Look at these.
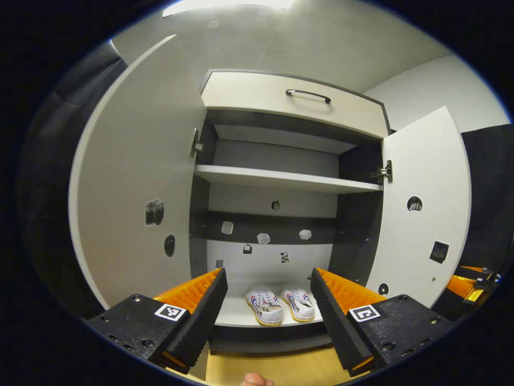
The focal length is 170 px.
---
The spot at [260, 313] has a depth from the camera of 0.33 m.
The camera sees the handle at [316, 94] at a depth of 0.35 m.
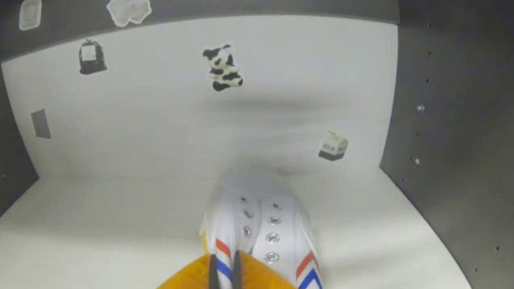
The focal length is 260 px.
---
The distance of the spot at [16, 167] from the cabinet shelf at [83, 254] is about 0.20 m.
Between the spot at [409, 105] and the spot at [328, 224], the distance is 0.17 m.
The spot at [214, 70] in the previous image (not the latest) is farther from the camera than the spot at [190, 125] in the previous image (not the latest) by 0.08 m.
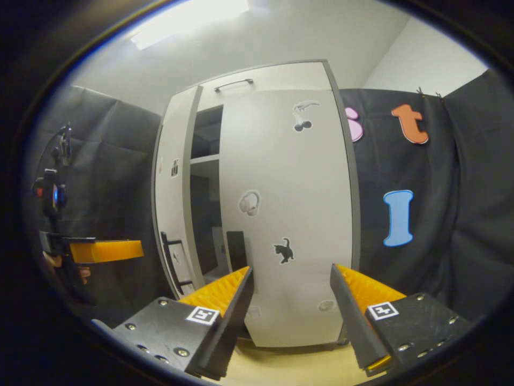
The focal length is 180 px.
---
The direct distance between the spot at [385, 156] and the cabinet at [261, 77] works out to 0.67 m.
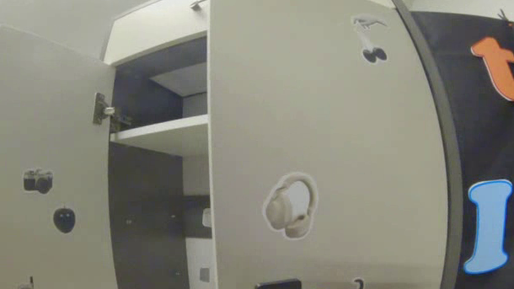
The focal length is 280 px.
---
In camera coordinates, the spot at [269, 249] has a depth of 0.19 m.
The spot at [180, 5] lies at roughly 0.43 m from the camera.
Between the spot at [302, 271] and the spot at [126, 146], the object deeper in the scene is the spot at [126, 146].
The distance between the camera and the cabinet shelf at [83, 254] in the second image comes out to 0.18 m.
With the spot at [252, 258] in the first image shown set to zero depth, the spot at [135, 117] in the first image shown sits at -0.47 m.
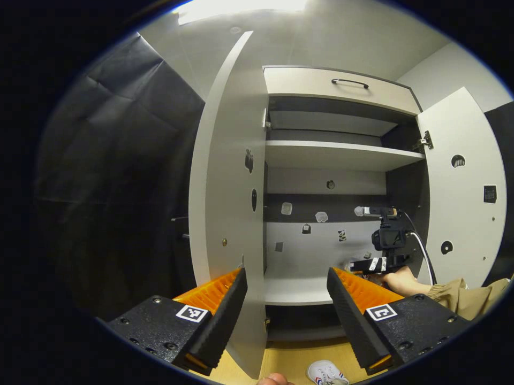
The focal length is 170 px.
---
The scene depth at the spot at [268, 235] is 0.60 m.
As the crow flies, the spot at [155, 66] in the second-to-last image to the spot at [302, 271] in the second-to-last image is 0.47 m.
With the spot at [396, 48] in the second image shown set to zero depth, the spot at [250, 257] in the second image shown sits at -0.11 m.
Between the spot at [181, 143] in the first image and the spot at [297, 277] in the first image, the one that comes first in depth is the spot at [181, 143] in the first image.
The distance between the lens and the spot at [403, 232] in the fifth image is 0.25 m.
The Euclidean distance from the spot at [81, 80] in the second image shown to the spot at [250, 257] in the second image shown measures 0.27 m.
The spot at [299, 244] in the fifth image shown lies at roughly 0.57 m from the camera.
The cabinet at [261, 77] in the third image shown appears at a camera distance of 0.39 m.
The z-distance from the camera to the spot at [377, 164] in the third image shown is 0.65 m.
